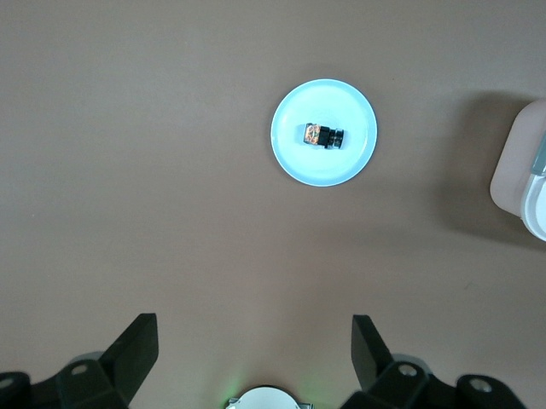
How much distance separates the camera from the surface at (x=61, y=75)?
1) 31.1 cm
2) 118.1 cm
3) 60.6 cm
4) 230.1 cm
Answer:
3)
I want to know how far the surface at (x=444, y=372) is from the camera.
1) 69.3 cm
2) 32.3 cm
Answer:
1)
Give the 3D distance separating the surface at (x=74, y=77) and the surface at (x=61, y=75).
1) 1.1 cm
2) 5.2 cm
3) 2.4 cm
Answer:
3)
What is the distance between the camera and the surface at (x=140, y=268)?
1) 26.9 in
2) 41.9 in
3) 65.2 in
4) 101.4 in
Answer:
1)
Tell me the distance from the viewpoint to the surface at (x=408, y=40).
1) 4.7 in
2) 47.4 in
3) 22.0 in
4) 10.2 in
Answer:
3)
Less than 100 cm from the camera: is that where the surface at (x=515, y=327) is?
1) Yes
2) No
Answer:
1)
